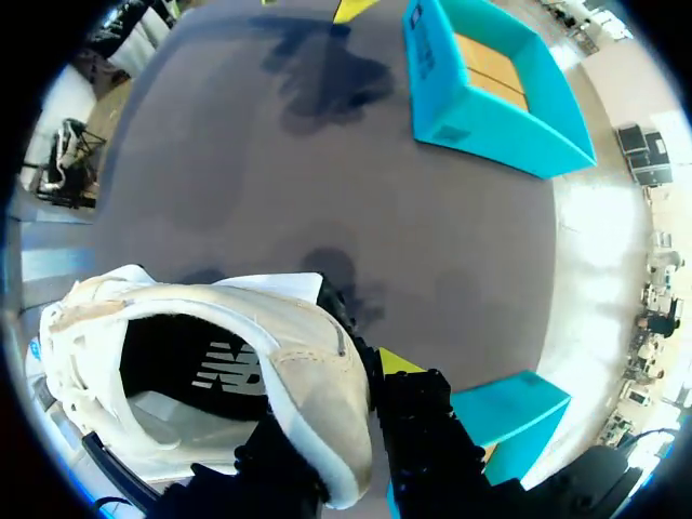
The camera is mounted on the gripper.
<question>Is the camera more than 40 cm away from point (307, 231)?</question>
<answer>No</answer>
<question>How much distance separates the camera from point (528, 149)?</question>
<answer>I'd say 23.6 cm.</answer>
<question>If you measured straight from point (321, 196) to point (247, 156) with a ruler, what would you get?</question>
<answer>I'd say 12.5 cm.</answer>
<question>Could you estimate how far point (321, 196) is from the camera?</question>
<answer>Roughly 27.8 cm from the viewpoint.</answer>
